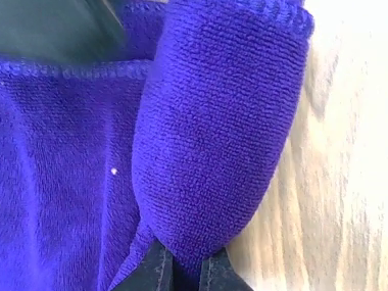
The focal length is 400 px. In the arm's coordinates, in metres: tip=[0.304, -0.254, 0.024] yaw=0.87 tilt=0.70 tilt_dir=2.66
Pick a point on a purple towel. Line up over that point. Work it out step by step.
Purple towel: pixel (2, 186)
Where the gripper would land: (196, 239)
Offset right in the picture ≈ -0.079 m
Offset up in the picture ≈ 0.019 m
Picture right, in the arm's axes = (cos(yaw), sin(yaw)) = (cos(0.87), sin(0.87)) = (0.645, 0.764)
Picture up, in the arm's axes = (-sin(yaw), cos(yaw)) = (-0.764, 0.645)
Move = offset right · picture right + offset up · picture up = -0.079 · (0.645, 0.764) + 0.019 · (-0.764, 0.645) = (-0.065, -0.048) m
New position = tip + move = (0.304, -0.254) + (-0.065, -0.048) = (0.239, -0.302) m
Distance to move = √((-0.065)² + (-0.048)²) = 0.081 m
Lined up before moving (within 0.02 m)? 0.081 ≥ 0.02, so no
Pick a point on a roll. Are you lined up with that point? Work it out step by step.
Roll: pixel (220, 104)
Where the gripper would land: (196, 239)
Offset right in the picture ≈ 0.016 m
Offset up in the picture ≈ 0.050 m
Picture right, in the arm's axes = (cos(yaw), sin(yaw)) = (cos(0.87), sin(0.87)) = (0.645, 0.764)
Picture up, in the arm's axes = (-sin(yaw), cos(yaw)) = (-0.764, 0.645)
Move = offset right · picture right + offset up · picture up = 0.016 · (0.645, 0.764) + 0.050 · (-0.764, 0.645) = (-0.028, 0.044) m
New position = tip + move = (0.304, -0.254) + (-0.028, 0.044) = (0.276, -0.210) m
Distance to move = √((-0.028)² + 0.044²) = 0.052 m
Lined up (within 0.02 m)? 0.052 ≥ 0.02, so no
